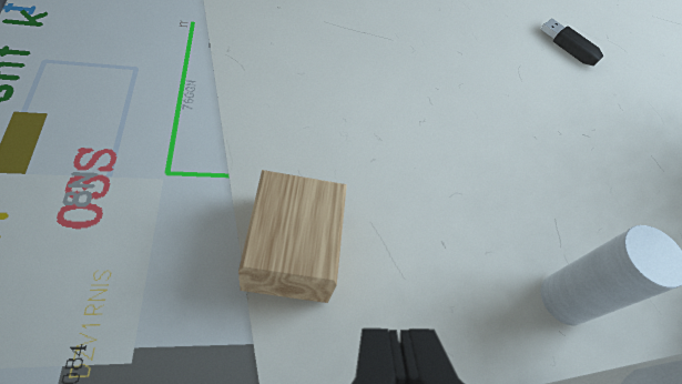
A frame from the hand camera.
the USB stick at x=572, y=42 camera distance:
0.282 metres.
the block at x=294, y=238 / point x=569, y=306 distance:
0.118 metres.
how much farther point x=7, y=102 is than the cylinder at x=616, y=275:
0.044 metres.
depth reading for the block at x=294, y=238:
0.158 metres.
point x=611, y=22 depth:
0.319 metres.
